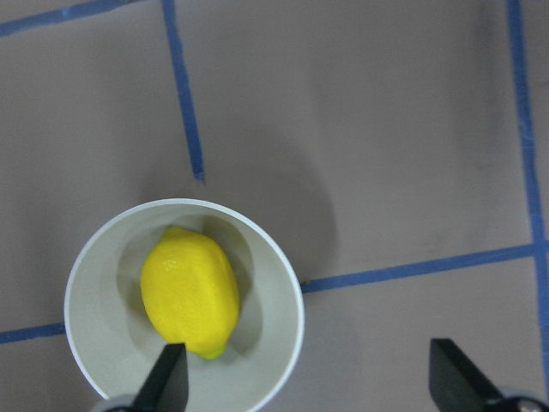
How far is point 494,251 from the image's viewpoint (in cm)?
30.3

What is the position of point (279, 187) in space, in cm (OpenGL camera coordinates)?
(0.2, 1.4, -30.6)

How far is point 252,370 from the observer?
28.3 centimetres

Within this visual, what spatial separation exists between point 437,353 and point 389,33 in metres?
0.232

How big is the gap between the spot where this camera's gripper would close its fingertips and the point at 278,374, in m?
0.107

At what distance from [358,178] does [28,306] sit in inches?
11.40

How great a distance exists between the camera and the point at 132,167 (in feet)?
1.020

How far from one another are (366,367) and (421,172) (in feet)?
0.527

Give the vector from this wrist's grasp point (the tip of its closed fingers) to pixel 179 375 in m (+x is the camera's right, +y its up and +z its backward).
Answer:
(-0.044, 0.000, 0.025)

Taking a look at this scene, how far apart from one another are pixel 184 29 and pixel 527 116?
0.853 ft

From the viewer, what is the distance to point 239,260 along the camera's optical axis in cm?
31.1

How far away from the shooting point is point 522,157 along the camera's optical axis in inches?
11.55

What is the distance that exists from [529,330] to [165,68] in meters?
0.344

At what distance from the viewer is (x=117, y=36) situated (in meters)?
0.298

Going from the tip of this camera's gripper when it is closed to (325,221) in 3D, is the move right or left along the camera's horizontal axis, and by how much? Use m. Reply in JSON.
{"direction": "right", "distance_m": 0.026}

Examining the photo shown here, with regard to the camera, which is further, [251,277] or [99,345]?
[251,277]

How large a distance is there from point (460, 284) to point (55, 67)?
353 mm

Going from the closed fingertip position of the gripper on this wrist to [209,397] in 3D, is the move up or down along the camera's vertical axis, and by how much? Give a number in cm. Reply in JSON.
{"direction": "down", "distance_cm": 7.6}

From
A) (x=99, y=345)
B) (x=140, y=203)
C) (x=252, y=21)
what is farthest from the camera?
(x=140, y=203)

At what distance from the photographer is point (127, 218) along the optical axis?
9.69 inches

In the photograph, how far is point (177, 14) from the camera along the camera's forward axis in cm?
29.4

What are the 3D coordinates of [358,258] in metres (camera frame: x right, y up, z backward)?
(0.063, -0.041, -0.309)

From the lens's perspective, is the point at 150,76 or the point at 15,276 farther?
the point at 15,276

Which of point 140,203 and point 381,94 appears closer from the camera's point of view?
point 381,94

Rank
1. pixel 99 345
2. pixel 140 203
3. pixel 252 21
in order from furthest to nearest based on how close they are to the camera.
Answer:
pixel 140 203, pixel 252 21, pixel 99 345

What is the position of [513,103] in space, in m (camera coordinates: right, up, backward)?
(0.172, 0.075, -0.289)

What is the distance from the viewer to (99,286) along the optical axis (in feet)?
0.894
